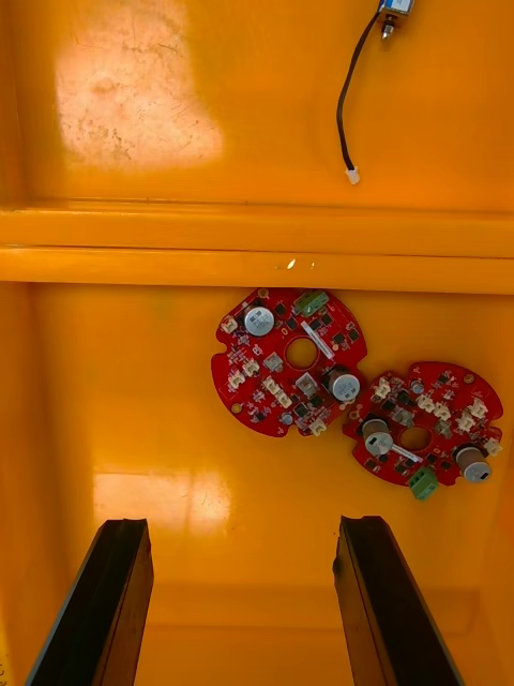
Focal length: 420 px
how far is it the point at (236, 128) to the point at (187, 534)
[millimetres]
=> 258 mm
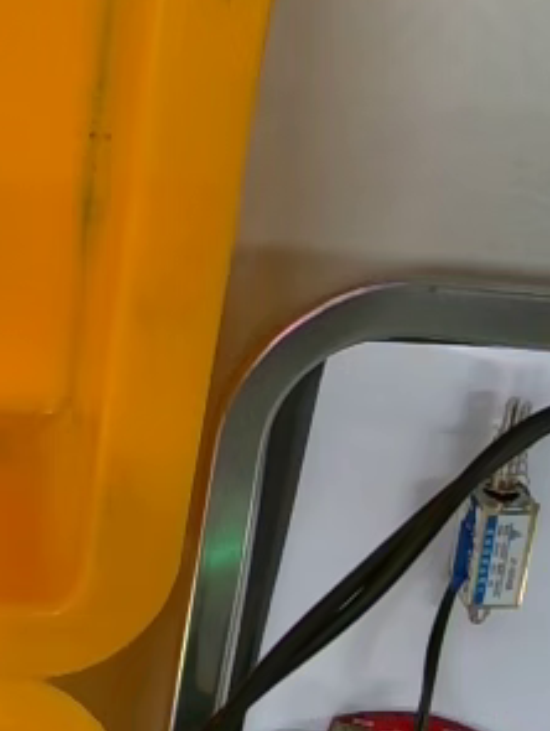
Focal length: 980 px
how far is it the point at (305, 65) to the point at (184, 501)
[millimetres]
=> 96 mm
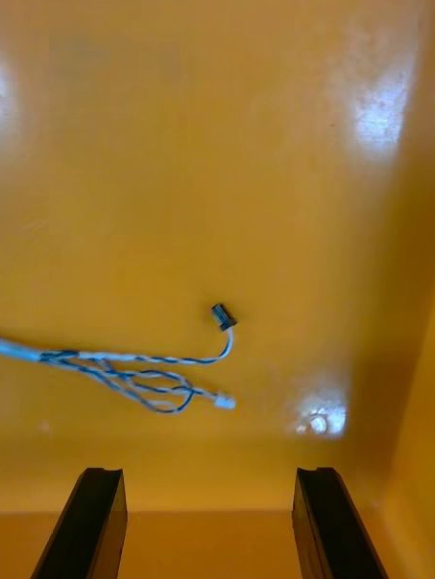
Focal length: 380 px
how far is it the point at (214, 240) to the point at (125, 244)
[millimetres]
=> 34 mm
